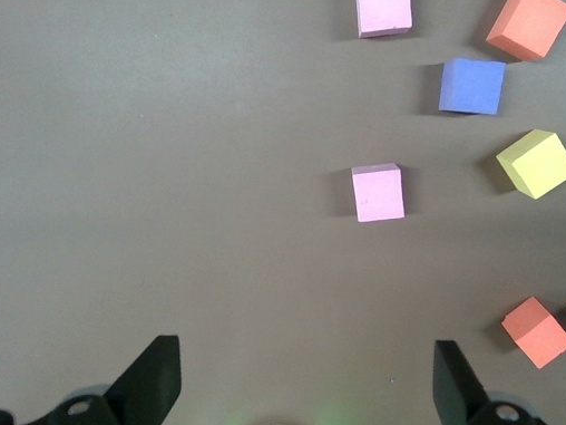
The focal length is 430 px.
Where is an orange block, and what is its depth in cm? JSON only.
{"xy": [533, 327], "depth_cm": 59.5}
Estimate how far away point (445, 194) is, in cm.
61.0
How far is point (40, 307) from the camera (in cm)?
66.0
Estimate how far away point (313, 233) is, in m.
0.63
